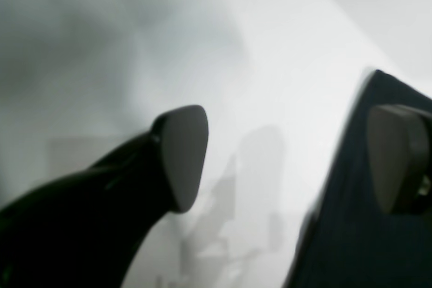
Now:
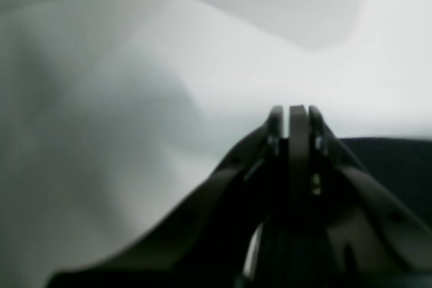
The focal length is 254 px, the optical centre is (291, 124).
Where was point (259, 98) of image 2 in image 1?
[334, 116]
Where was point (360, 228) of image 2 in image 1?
on the gripper
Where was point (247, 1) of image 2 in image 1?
[348, 0]
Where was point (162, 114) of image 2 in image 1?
[227, 100]
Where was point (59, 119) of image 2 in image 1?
[105, 67]
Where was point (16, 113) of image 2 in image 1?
[51, 41]
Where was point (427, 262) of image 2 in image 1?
on the gripper
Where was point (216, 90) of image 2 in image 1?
[291, 92]
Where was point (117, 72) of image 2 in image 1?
[185, 33]
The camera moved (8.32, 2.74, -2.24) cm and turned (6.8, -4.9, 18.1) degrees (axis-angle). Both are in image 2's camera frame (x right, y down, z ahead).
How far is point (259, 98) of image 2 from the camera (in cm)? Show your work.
Match in image 1: (334, 116)
Lens distortion: small
Corrected for the turn = (334, 116) rotated by (-6.8, 4.9, -18.1) degrees = (356, 129)
Disparity in x = 356 - 259 = 97 px
Pixels from centre = 356 - 291 = 65 px
Depth = (focal length × move right - pixels from centre × move ahead) / disparity = (254 × 8.32 - 65 × (-2.24)) / 97 = (2113.28 - (-145.6)) / 97 = 2258.88 / 97 = 23.3 cm
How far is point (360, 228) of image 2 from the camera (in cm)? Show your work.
Match in image 1: it moves with the camera, so can't triangulate
Depth by eye ≈ 6.7 cm
